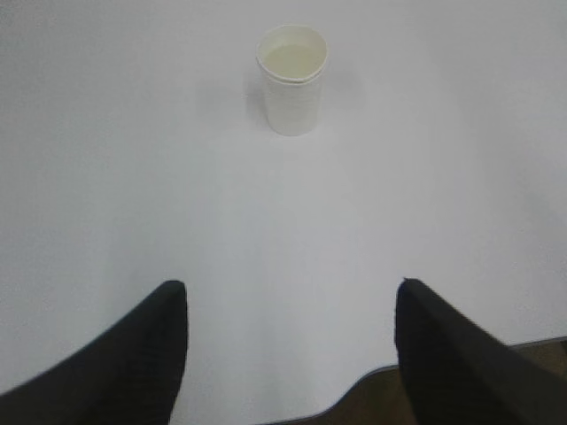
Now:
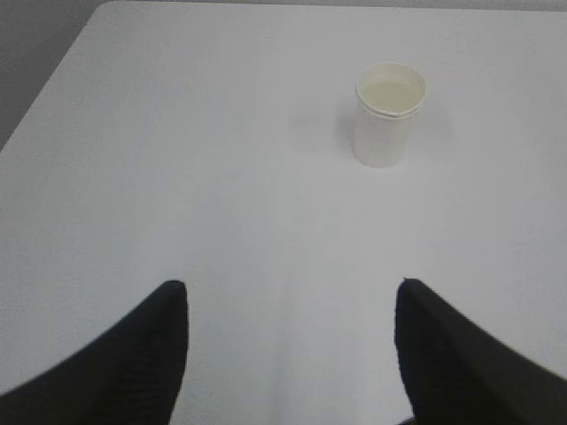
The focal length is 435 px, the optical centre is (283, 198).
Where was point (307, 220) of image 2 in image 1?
[232, 203]
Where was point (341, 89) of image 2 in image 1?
[243, 58]
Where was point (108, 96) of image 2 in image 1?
out of view
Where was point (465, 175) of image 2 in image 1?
[379, 130]
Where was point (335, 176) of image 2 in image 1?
[252, 152]
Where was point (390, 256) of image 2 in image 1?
[320, 225]
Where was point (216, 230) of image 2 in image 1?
[135, 233]
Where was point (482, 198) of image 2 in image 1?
[398, 150]
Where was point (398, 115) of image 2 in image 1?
[304, 80]
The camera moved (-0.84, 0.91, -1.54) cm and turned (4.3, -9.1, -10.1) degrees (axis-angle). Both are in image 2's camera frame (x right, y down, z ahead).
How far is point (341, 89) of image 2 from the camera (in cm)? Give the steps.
Match in image 1: (243, 58)
Lens distortion: small
With the camera's turn undone = (243, 58) rotated by (-4.3, 9.1, 10.1) degrees = (334, 94)
Parallax in x = 334 - 341 = -7 px, too small to triangulate
Estimated depth ≈ 46.8 cm
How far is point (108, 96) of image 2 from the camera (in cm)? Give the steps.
Match in image 1: out of view, so can't triangulate
Estimated depth ≈ 47.2 cm
